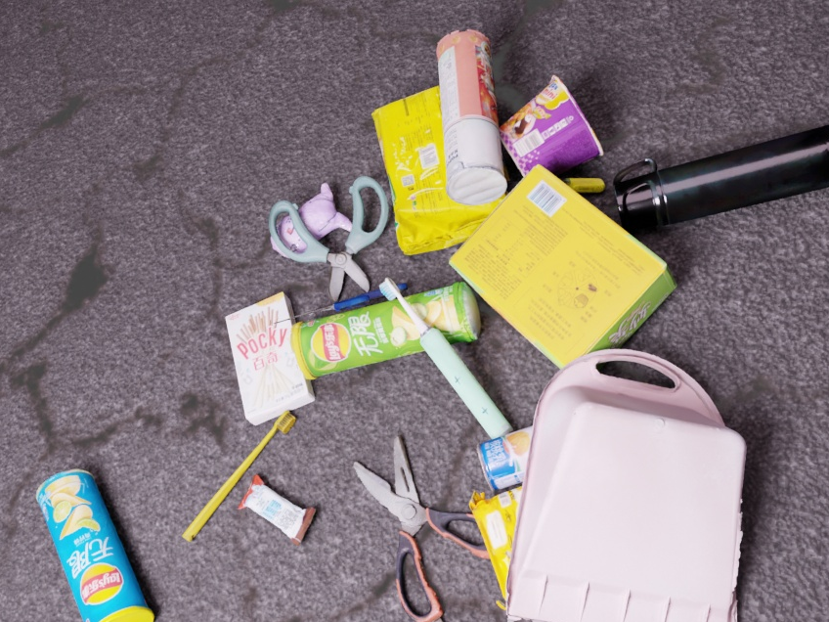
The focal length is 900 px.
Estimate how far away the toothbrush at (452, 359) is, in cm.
99.7
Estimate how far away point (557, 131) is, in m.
1.050
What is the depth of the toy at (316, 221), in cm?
118.5
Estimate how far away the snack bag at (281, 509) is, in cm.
102.7
